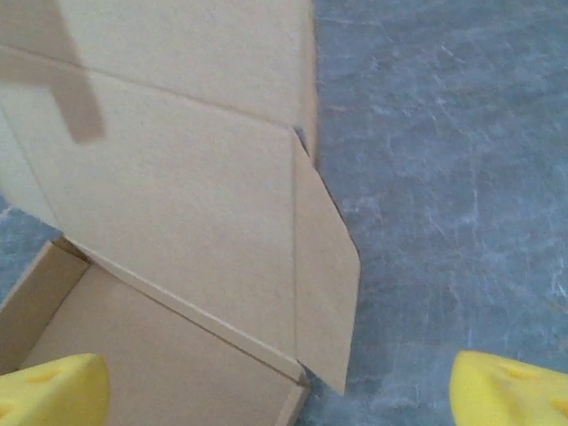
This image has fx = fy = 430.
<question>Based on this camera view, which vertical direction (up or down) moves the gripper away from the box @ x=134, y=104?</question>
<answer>down</answer>
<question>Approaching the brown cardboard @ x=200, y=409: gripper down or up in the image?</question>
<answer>down</answer>
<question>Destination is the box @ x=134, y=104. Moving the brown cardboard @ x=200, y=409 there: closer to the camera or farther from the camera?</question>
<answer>closer</answer>
